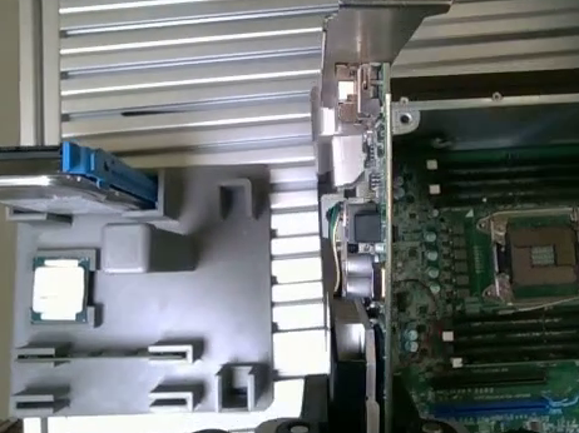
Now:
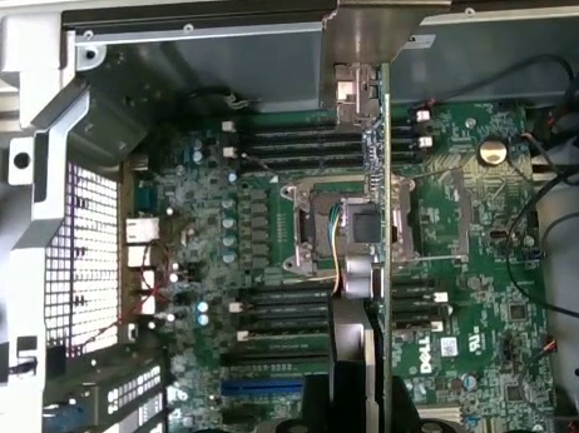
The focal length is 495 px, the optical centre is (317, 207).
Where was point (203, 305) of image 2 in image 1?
[413, 333]
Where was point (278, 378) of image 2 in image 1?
[482, 401]
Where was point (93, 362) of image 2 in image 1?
hidden
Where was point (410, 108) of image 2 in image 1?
out of view
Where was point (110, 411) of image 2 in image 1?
out of view
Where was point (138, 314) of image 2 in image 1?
hidden
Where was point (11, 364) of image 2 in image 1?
hidden
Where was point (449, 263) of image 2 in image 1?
out of view
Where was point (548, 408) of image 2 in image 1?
out of view
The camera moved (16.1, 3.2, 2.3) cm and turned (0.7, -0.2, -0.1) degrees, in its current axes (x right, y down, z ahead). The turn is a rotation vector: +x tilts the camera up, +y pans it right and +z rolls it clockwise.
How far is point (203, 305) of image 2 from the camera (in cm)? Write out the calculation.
Match in image 1: (413, 333)
Lens distortion: small
Corrected for the turn = (413, 333) rotated by (-0.7, 0.2, 0.1) degrees = (415, 340)
Parallax in x = 415 - 203 = 212 px
Pixels from centre = 415 - 317 = 98 px
Depth = (focal length × move right - pixels from centre × move ahead) / parallax = (495 × 16.1 - 98 × 2.3) / 212 = (7969.5 - 225.4) / 212 = 7744.1 / 212 = 36.5 cm
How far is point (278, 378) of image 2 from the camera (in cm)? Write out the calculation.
Match in image 1: (482, 401)
Lens distortion: small
Corrected for the turn = (482, 401) rotated by (-0.7, 0.2, 0.1) degrees = (484, 409)
Parallax in x = 484 - 278 = 206 px
Pixels from centre = 484 - 317 = 167 px
Depth = (focal length × move right - pixels from centre × move ahead) / parallax = (495 × 16.1 - 167 × 2.3) / 206 = (7969.5 - 384.1) / 206 = 7585.4 / 206 = 36.8 cm
